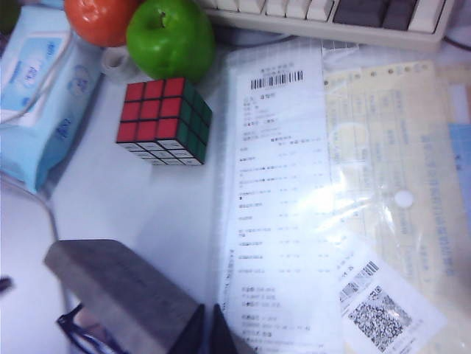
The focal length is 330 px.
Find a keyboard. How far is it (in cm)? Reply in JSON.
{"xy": [399, 23], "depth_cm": 25.8}
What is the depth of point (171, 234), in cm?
29.9
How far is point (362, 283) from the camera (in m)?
0.229
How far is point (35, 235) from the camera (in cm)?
35.0
